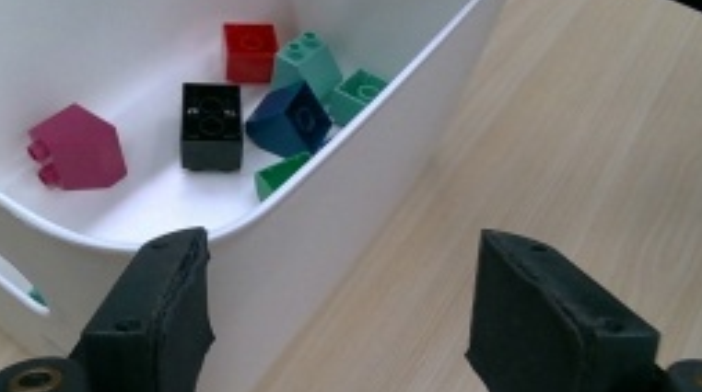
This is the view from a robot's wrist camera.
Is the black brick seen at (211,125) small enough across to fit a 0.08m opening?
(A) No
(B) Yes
B
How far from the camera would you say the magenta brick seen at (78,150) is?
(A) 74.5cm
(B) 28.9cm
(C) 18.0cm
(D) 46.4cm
B
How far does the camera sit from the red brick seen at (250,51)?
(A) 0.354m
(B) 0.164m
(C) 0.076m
A
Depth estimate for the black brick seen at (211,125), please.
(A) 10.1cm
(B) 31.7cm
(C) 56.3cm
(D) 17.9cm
B
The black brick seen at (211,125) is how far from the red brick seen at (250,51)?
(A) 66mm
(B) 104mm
A
